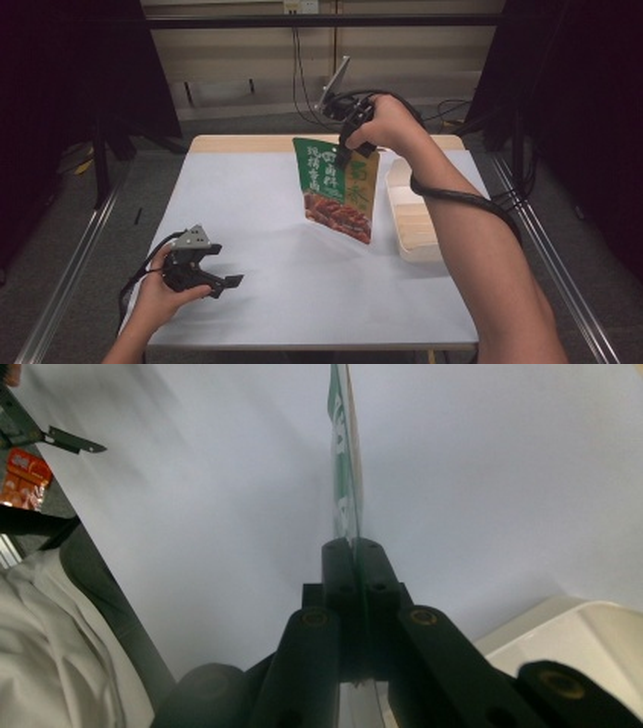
sensor-to-point (x=496, y=497) distance = 28.4 centimeters
point (x=492, y=525) depth (from camera) = 28.6 centimeters
measured depth of point (x=505, y=440) = 28.1 centimeters
